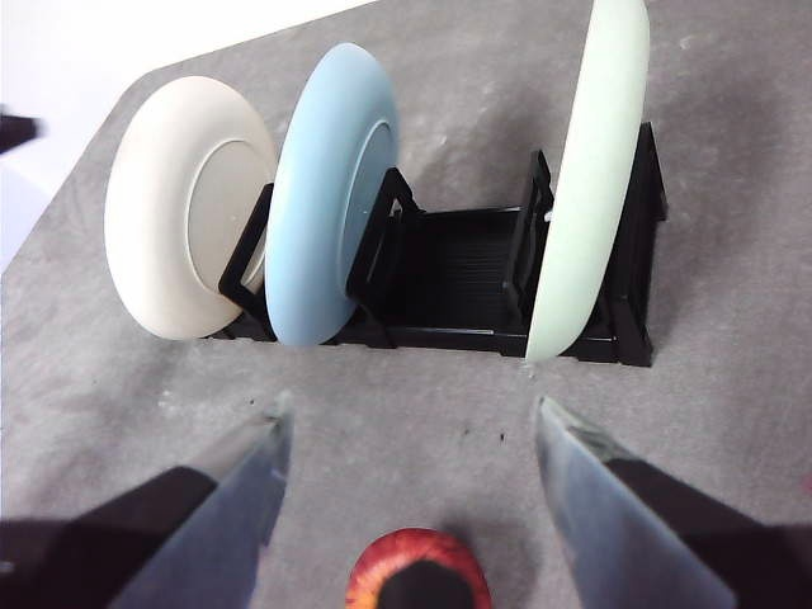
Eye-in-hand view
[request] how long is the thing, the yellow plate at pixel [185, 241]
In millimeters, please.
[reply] 192
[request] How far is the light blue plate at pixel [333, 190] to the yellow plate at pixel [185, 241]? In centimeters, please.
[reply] 15.7
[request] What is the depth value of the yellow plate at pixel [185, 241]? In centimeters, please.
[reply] 40.7
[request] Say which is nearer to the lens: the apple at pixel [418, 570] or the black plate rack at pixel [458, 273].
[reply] apple
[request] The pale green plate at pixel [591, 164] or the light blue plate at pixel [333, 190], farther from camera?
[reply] light blue plate
